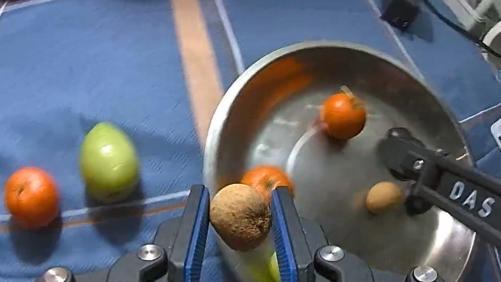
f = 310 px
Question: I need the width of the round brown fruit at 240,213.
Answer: About 2.6 cm, judging by the image.

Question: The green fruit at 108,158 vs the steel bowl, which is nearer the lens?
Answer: The green fruit is nearer the lens.

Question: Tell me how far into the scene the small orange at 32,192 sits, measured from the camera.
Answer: Close to 15.5 cm.

